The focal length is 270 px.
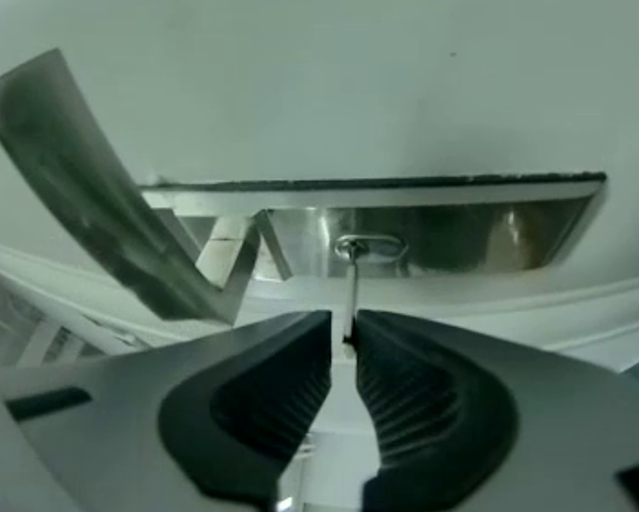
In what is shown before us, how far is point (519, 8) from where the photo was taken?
1.95 inches

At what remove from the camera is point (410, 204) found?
4.95 inches

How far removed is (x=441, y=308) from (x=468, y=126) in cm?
16.9

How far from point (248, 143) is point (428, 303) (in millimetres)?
180

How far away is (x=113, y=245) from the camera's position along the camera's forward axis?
0.348 ft

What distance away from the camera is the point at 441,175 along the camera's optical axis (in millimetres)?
112

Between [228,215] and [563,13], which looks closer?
[563,13]

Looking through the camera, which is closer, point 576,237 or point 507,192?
point 507,192

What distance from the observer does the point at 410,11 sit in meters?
0.059

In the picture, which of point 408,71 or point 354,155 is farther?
point 354,155

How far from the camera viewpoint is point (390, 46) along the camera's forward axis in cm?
7.0

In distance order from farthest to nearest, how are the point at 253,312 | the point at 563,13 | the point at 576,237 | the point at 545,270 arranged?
the point at 253,312, the point at 545,270, the point at 576,237, the point at 563,13

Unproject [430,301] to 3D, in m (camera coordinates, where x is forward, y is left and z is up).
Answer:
(0.212, -0.086, -0.038)

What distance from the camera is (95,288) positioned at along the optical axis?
12.86 inches

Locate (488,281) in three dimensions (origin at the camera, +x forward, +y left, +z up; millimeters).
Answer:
(181, -120, -24)

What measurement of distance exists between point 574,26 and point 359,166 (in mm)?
101

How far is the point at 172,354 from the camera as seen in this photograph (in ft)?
0.246

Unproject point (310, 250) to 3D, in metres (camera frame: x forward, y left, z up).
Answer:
(0.163, 0.005, 0.003)

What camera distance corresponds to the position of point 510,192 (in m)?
0.110

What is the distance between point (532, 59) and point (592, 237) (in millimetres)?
140

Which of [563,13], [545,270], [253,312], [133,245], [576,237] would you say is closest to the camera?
[563,13]

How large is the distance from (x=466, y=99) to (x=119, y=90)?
15.0cm

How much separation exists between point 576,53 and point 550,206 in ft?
0.257
